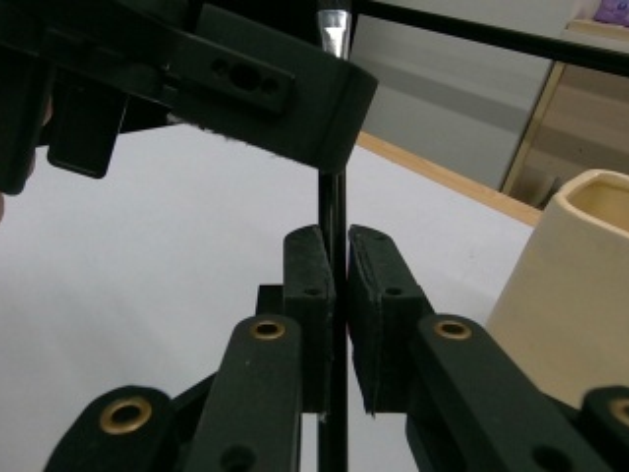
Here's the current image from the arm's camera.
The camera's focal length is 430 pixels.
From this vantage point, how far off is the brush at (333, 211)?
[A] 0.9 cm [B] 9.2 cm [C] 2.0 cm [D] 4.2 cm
B
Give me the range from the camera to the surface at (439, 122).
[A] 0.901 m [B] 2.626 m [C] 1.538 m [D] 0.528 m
C
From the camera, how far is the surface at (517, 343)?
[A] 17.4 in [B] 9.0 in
B
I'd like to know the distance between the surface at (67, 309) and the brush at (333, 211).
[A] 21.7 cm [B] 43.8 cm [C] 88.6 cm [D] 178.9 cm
A
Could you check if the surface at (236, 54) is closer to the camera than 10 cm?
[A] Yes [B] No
A
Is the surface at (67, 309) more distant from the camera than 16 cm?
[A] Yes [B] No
A
